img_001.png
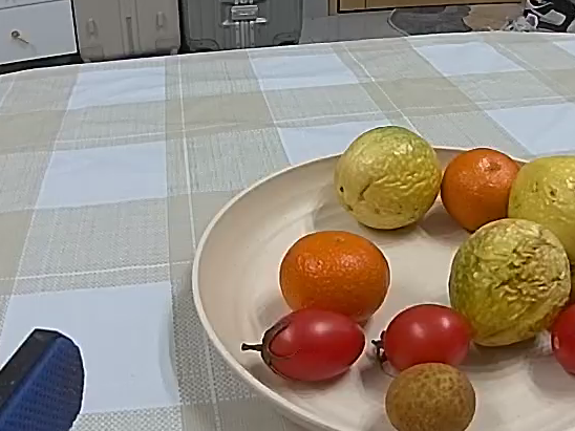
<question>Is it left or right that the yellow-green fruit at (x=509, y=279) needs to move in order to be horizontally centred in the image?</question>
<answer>left</answer>
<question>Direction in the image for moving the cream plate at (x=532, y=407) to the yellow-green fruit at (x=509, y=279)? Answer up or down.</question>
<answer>up</answer>
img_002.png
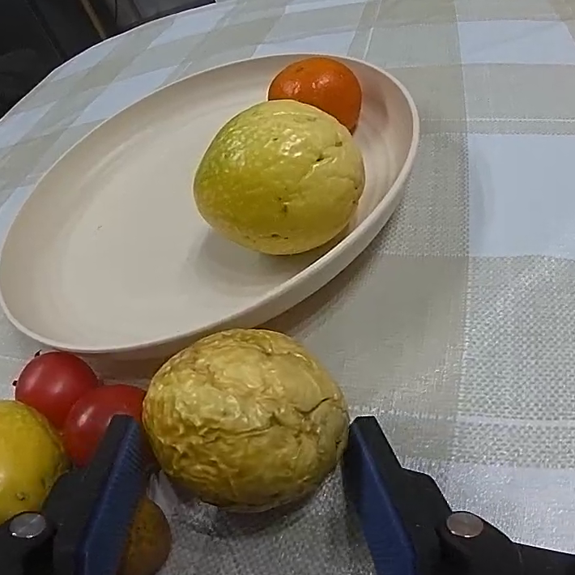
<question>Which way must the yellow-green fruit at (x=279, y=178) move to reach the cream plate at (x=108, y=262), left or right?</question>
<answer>left</answer>
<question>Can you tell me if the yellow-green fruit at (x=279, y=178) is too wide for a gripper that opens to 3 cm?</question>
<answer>yes</answer>
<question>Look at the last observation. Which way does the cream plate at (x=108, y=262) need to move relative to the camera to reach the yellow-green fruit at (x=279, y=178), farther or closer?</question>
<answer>closer</answer>
